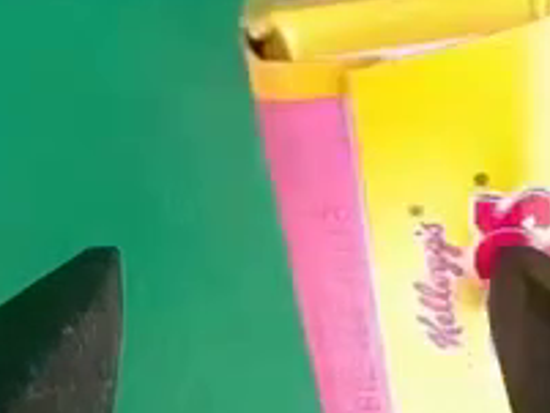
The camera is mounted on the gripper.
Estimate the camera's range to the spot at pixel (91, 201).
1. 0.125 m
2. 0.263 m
2
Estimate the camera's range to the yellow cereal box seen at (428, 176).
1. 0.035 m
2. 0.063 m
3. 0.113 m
3
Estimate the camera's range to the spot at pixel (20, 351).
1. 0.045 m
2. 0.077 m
2
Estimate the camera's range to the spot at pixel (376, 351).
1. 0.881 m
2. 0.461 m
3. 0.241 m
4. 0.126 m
4
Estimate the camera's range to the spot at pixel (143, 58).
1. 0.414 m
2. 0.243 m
2
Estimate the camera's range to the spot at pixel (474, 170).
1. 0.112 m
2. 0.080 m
1
